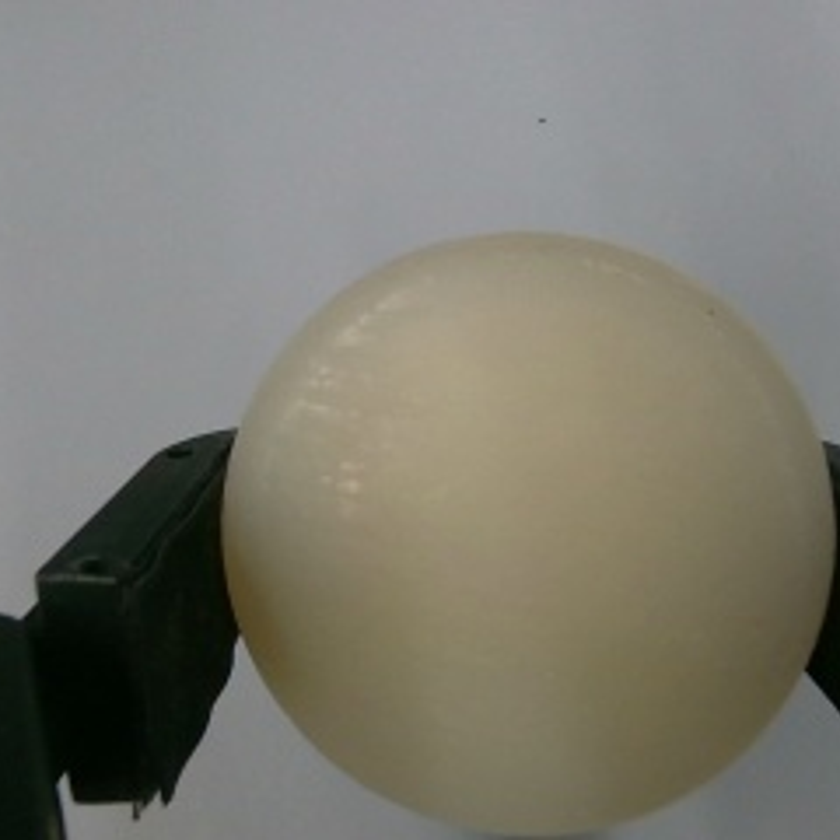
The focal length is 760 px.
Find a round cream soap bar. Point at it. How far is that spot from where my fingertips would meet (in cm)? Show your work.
Where the fingertips would meet: pixel (492, 463), depth ~ 11.2 cm
Round cream soap bar: pixel (530, 533), depth ~ 7.0 cm
Ahead = object depth - fingertip depth = 7.0 - 11.2 = -4.2 cm
Right of the fingertips ~ 0.0 cm
Down from the fingertips ~ 0.4 cm
Straight-line distance = sqrt(ahead**2 + right**2 + down**2) = sqrt((-4.2)**2 + 0.0**2 + 0.4**2) = 4.2 cm
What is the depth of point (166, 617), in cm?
7.0
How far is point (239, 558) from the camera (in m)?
0.079
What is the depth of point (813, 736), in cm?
15.3
